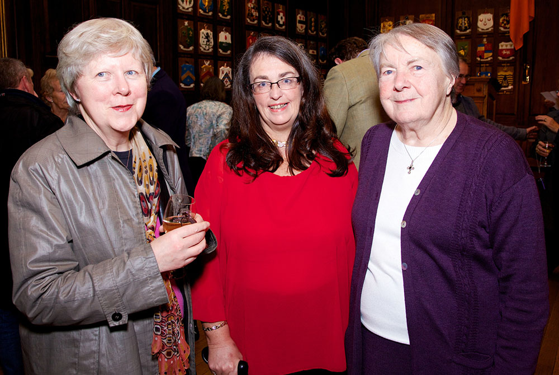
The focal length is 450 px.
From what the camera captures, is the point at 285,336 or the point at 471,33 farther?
the point at 471,33

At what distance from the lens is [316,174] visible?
1.79 metres

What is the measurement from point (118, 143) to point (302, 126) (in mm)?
763

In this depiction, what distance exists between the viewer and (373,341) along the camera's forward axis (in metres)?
1.62

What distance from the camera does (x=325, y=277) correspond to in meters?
1.70

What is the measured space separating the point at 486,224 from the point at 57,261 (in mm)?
1278

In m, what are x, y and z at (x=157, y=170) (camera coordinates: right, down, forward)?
(-0.47, -0.06, 1.72)

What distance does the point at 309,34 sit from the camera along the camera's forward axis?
852 centimetres

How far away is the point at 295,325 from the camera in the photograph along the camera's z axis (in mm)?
1690

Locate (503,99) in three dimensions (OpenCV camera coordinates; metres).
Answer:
(4.27, -1.67, 8.51)

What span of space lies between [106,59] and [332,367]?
4.51ft

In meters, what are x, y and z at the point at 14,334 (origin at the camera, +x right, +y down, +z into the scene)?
(-1.51, 0.84, 2.55)

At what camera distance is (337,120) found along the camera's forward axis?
2783 mm

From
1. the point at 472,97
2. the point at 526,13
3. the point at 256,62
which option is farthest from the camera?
the point at 526,13

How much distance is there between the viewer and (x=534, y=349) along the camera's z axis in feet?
4.45

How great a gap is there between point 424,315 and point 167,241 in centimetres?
86

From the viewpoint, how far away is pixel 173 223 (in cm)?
139

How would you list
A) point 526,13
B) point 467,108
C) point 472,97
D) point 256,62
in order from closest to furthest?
point 256,62, point 467,108, point 472,97, point 526,13

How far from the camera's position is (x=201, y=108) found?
5047 millimetres

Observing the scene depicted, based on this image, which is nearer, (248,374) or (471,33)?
(248,374)

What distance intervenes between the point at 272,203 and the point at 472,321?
0.79 m

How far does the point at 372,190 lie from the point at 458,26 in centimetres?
825

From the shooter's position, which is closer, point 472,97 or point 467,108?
point 467,108
